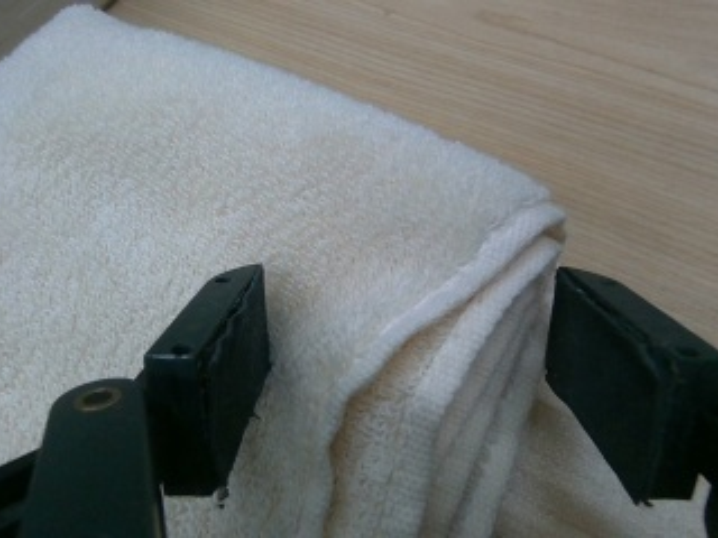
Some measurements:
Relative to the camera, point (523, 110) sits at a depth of 6.4 in.
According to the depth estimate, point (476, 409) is 3.5 in from the camera.
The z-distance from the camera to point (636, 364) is 2.7 in.
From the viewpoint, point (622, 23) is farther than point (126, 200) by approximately 2.7 in.
